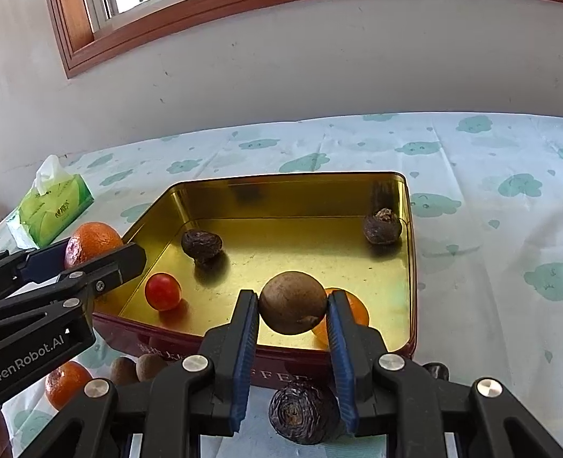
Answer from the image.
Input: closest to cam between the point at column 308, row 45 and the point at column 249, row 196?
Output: The point at column 249, row 196
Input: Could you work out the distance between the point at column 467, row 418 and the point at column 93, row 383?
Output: 9.4cm
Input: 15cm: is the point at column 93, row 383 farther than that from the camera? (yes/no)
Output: No
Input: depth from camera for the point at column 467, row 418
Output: 6.2cm
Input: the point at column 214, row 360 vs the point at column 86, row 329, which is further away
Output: The point at column 86, row 329
